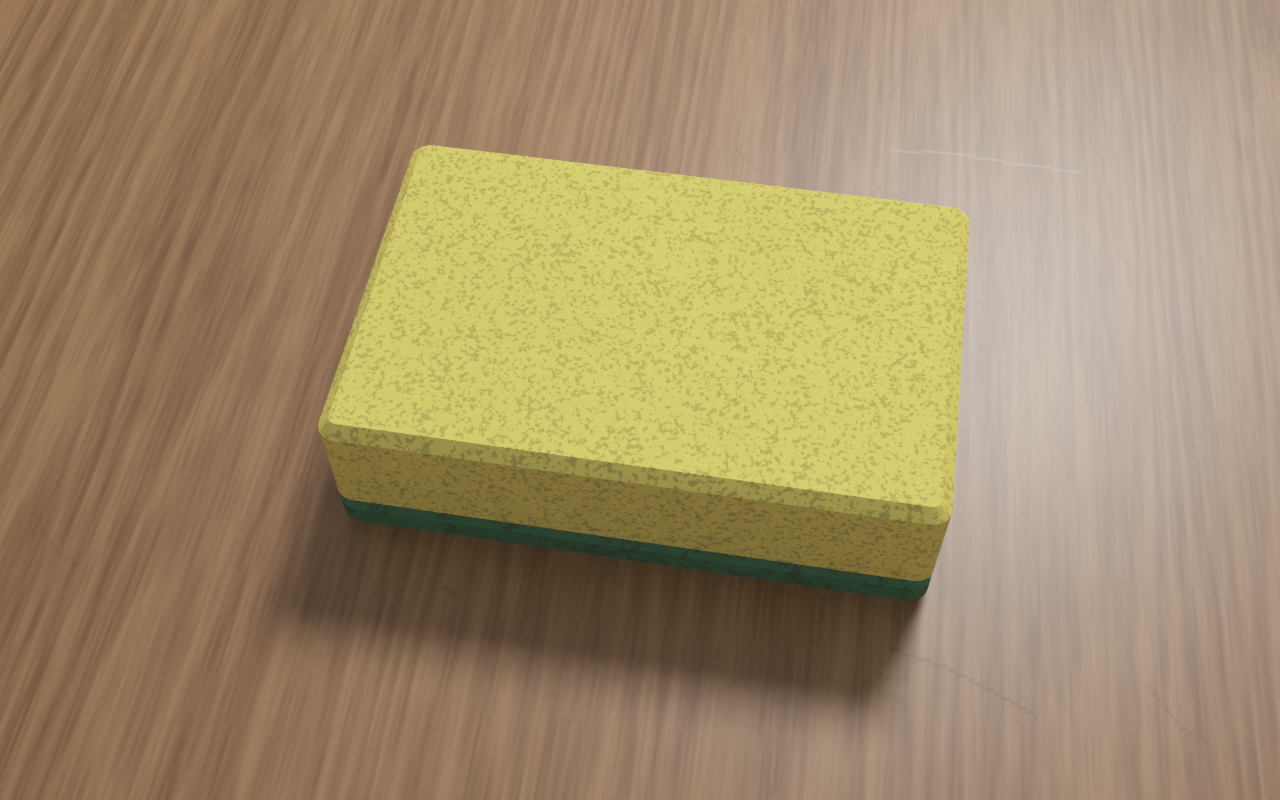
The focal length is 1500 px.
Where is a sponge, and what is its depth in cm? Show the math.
Location: (658, 371)
Endpoints: (354, 320), (958, 408)
Span in pixels = sqrt((958 - 354)**2 + (408 - 320)**2) = 610 px
Actual span ~ 10.1 cm
Depth = focal length * actual span / span in pixels = 1500 * 10.1 / 610 = 24.8 cm
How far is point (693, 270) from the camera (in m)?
0.259
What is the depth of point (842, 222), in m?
0.265
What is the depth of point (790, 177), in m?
0.310
